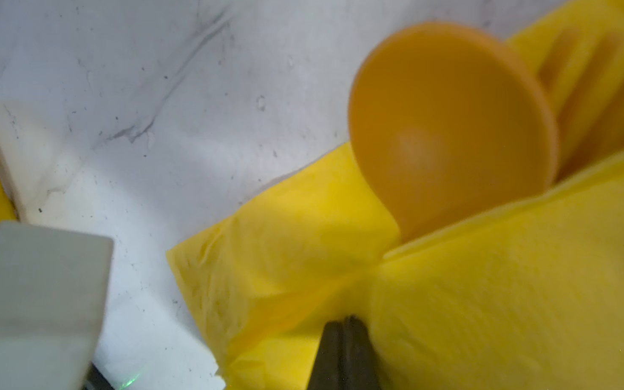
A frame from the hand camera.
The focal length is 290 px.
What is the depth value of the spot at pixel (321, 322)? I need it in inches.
4 in
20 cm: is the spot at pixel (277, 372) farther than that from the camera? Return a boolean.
False
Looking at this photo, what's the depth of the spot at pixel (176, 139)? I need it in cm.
13 cm
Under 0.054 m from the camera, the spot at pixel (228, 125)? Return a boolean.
False
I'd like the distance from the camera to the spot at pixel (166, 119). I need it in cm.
13 cm
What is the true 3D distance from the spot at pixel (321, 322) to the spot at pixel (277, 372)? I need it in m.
0.04 m
